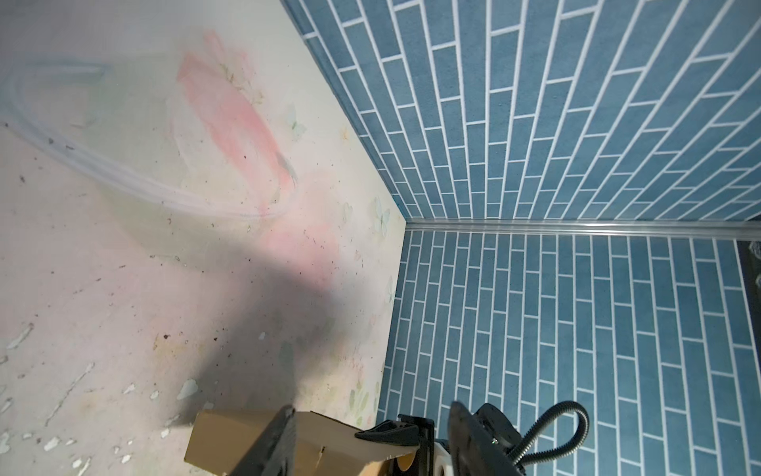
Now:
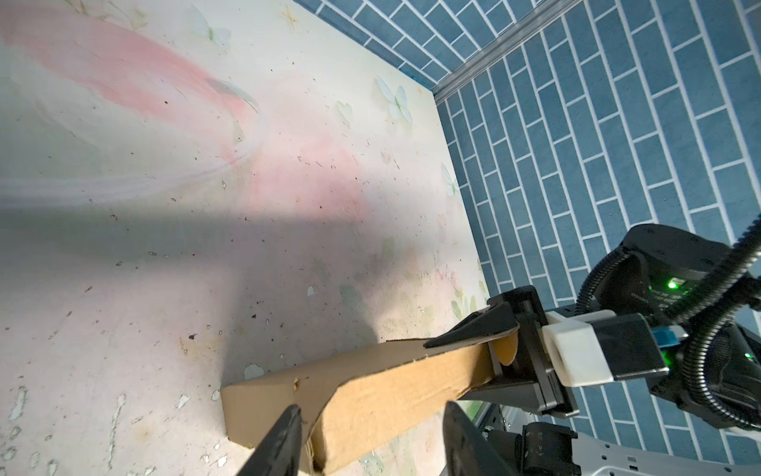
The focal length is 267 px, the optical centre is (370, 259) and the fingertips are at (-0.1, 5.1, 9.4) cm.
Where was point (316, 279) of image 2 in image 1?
[270, 328]
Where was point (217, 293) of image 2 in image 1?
[201, 308]
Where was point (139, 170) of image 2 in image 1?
[203, 195]
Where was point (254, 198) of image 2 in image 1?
[262, 247]
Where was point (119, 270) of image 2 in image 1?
[149, 261]
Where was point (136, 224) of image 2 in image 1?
[180, 232]
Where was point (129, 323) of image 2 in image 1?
[131, 306]
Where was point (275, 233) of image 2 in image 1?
[261, 279]
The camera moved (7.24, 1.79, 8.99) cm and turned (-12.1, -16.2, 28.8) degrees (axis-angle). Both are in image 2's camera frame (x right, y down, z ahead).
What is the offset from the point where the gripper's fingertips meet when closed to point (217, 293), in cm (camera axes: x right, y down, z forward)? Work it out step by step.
Match in image 1: (201, 308)
Lens distortion: small
Corrected for the turn = (201, 308) rotated by (12.1, 16.2, -28.8) degrees = (318, 298)
Parallax in x = 318 - 217 = 101 px
Pixels from centre = 318 - 370 = -52 px
Depth = (focal length × move right - pixels from centre × move ahead) / parallax = (267 × 7.24 - (-52) × 8.99) / 101 = (1933.08 - (-467.48)) / 101 = 2400.56 / 101 = 23.8 cm
Right of the camera ≈ -13.6 cm
Down from the camera ≈ 2.7 cm
From the fingertips = (right, down, depth) - fingertips = (-13.6, 2.7, 23.8) - (-0.1, 5.1, 9.4) = (-13.5, -2.4, 14.4) cm
Is that point where the fingertips would close? no
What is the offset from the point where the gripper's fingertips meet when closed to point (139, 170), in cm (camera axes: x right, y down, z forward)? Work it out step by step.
Match in image 1: (203, 195)
Lens distortion: small
Corrected for the turn = (203, 195) rotated by (12.1, 16.2, -28.8) degrees = (266, 212)
Parallax in x = 266 - 139 = 127 px
Pixels from centre = 266 - 370 = -104 px
Depth = (focal length × move right - pixels from centre × move ahead) / parallax = (267 × 7.24 - (-104) × 8.99) / 127 = (1933.08 - (-934.96)) / 127 = 2868.04 / 127 = 22.6 cm
Right of the camera ≈ -19.5 cm
Down from the camera ≈ -7.1 cm
From the fingertips = (right, down, depth) - fingertips = (-19.5, -7.1, 22.6) - (-0.1, 5.1, 9.4) = (-19.4, -12.2, 13.2) cm
Is that point where the fingertips would close? no
